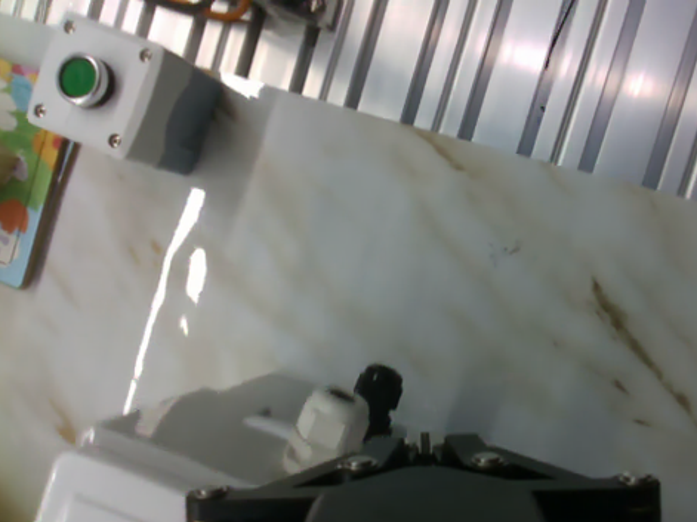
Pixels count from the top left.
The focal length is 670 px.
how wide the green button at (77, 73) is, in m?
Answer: 0.022 m
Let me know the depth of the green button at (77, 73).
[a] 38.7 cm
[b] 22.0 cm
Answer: [a] 38.7 cm
